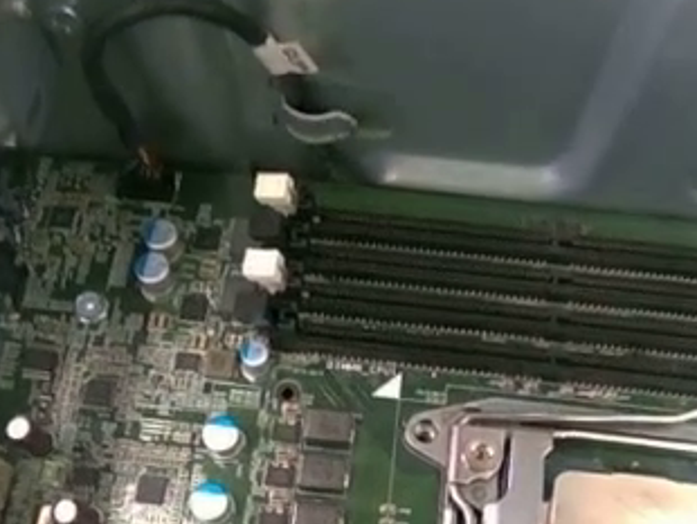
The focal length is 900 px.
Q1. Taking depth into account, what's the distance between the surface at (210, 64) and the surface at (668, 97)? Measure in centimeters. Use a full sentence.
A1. As the crow flies, the surface at (210, 64) to the surface at (668, 97) is 9.7 cm.

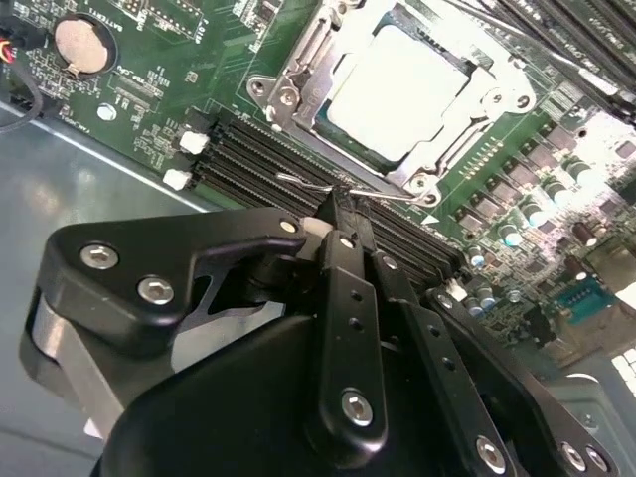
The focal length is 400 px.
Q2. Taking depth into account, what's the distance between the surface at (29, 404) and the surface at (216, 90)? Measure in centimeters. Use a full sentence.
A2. As the crow flies, the surface at (29, 404) to the surface at (216, 90) is 23.8 cm.

